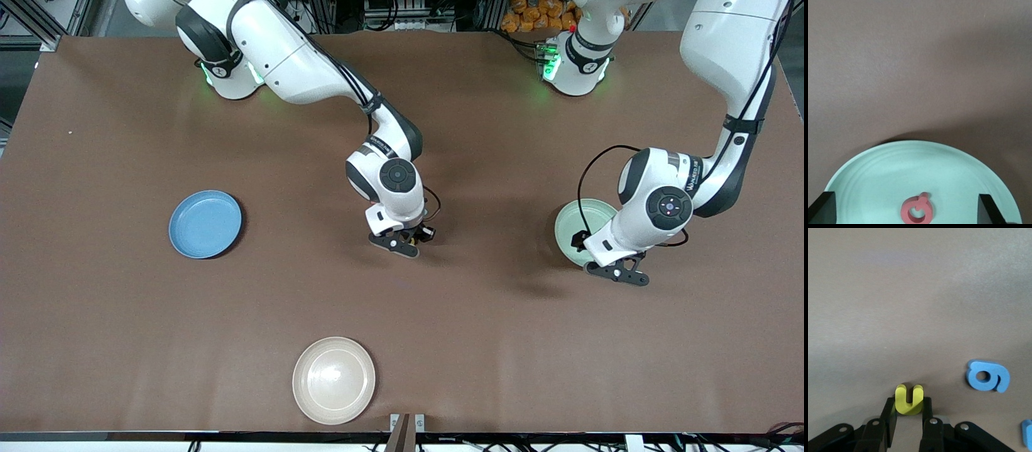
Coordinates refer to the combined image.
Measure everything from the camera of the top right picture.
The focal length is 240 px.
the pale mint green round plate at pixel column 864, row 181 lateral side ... Left
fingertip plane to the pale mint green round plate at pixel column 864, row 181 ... 8.1 centimeters
